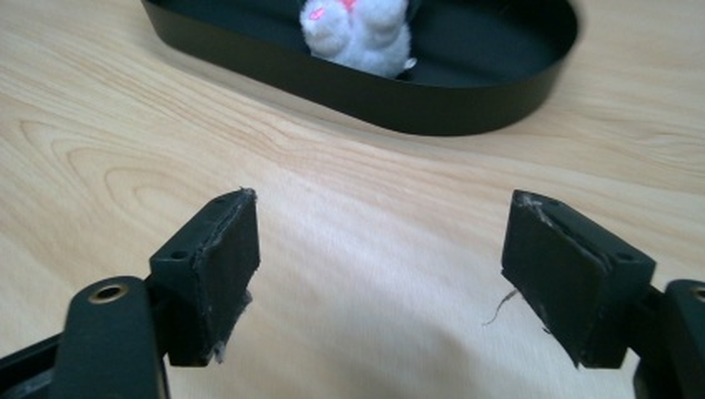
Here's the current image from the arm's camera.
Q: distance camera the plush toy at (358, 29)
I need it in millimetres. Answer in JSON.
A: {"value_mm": 188}
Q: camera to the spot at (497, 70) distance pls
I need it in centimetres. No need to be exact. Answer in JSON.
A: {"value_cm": 21}
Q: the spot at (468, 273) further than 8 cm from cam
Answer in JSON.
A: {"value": true}
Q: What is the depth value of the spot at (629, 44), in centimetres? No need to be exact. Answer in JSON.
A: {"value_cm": 23}
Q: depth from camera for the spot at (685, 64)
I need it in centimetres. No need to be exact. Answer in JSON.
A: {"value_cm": 21}
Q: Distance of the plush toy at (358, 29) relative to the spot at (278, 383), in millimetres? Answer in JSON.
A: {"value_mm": 167}
